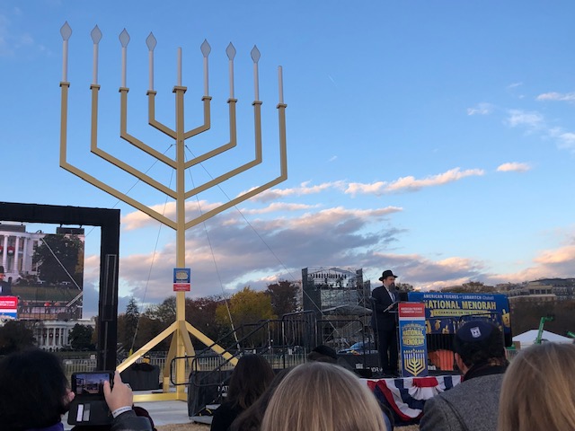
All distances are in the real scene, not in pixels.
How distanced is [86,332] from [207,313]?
39.1 meters

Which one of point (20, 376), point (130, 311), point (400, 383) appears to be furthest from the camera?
point (130, 311)

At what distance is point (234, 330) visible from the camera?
10.8 m

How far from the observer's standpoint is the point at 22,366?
1.84m

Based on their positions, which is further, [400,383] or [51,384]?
[400,383]

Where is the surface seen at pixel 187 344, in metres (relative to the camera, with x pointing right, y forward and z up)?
(-1.90, 11.84, -2.44)

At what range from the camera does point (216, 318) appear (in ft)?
155

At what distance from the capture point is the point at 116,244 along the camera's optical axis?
11133 mm

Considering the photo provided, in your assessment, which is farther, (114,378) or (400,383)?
(400,383)

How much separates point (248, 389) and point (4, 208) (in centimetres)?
892

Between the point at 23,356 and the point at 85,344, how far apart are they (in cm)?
1057

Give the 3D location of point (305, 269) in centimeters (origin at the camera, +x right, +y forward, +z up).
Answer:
(130, 4406, -383)

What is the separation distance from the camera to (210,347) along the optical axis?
10.5 m

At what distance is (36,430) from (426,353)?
667 centimetres

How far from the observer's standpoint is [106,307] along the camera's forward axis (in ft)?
35.1

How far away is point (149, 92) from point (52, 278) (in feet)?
12.4

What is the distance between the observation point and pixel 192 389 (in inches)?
388

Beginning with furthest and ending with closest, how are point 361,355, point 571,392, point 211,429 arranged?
point 361,355, point 211,429, point 571,392

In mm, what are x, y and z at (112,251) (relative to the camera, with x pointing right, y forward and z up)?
(-3103, 11109, -646)

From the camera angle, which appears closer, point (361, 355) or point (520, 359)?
point (520, 359)

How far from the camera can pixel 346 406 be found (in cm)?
125

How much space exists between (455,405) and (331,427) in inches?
41.2

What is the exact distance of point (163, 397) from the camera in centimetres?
1252
